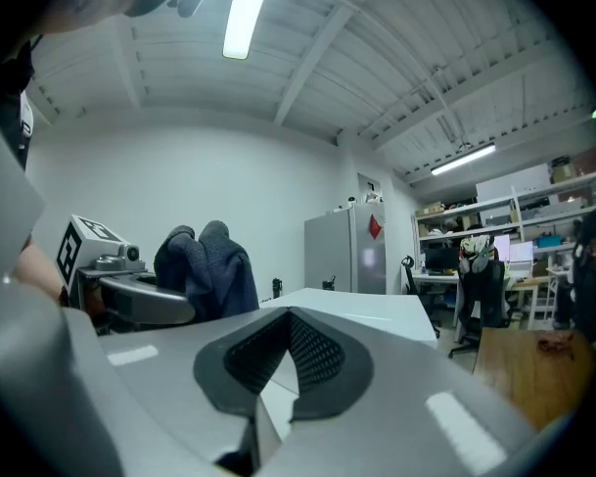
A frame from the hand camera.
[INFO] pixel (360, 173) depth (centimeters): 169.1
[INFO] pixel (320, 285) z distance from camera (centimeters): 117.6
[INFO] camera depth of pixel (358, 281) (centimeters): 90.8
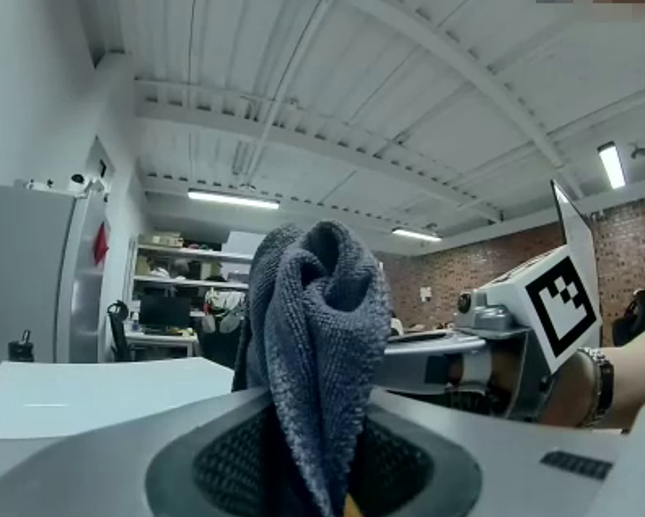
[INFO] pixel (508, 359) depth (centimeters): 13.6
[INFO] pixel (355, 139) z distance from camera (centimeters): 250.5
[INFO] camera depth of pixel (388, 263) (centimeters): 583.2
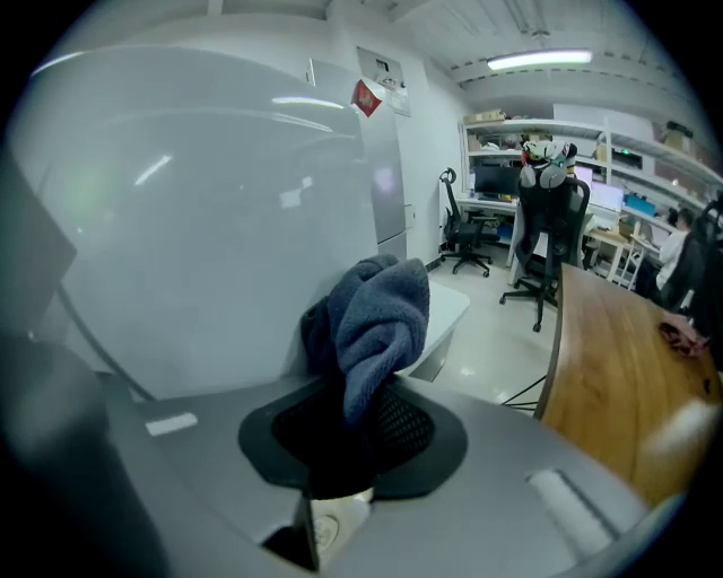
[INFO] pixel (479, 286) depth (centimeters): 151.0
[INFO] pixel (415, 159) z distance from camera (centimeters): 124.6
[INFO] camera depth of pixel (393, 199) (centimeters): 84.8
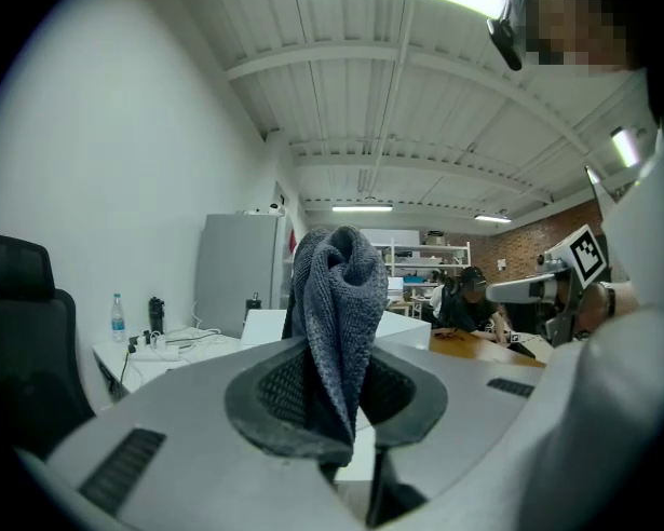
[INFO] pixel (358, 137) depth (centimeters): 177.2
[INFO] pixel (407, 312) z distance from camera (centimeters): 233.6
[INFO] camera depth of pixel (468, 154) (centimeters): 167.5
